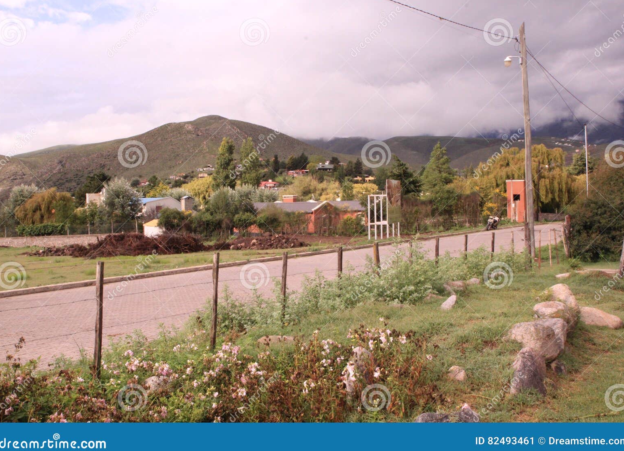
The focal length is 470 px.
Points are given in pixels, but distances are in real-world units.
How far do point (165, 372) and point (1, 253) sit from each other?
105ft

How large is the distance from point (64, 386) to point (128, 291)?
9.34 metres

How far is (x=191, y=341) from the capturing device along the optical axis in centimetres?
622

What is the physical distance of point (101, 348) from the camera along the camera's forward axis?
5256 mm

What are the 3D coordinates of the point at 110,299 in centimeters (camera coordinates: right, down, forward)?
(-528, 194, 1220)

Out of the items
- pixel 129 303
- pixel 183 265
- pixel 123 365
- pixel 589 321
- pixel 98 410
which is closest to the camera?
pixel 98 410

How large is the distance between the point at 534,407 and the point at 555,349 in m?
1.27

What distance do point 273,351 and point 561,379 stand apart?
3.34 m

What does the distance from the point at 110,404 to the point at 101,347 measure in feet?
3.07

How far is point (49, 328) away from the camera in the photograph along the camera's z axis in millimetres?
8982

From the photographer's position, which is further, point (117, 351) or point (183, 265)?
point (183, 265)

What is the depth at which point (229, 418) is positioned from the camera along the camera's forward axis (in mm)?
4522

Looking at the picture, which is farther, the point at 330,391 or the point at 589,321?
the point at 589,321

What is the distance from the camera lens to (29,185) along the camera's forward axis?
47219mm

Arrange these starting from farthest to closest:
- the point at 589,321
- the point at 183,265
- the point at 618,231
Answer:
the point at 183,265
the point at 618,231
the point at 589,321

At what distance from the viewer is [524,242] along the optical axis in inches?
607

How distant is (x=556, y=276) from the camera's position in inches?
474

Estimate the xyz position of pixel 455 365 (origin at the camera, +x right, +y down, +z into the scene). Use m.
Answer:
(1.65, 1.61, 5.33)

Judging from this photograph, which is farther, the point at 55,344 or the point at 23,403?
the point at 55,344

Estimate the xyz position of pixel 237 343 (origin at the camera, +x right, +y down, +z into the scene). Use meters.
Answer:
(-0.97, 1.54, 6.07)

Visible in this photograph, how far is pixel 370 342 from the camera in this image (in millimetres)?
5252

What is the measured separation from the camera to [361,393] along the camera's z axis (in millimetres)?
4629

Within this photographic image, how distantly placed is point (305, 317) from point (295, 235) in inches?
1041
